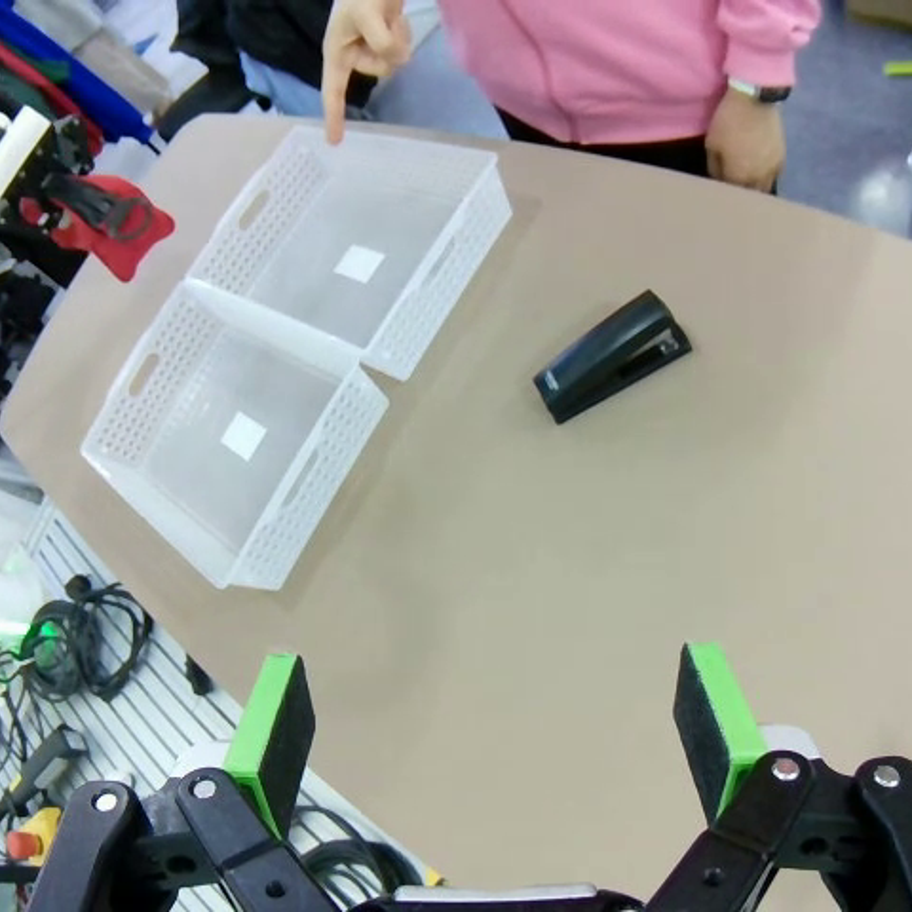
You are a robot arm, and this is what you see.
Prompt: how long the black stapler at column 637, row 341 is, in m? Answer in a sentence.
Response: The object referred to as the black stapler at column 637, row 341 is roughly 0.112 m long.

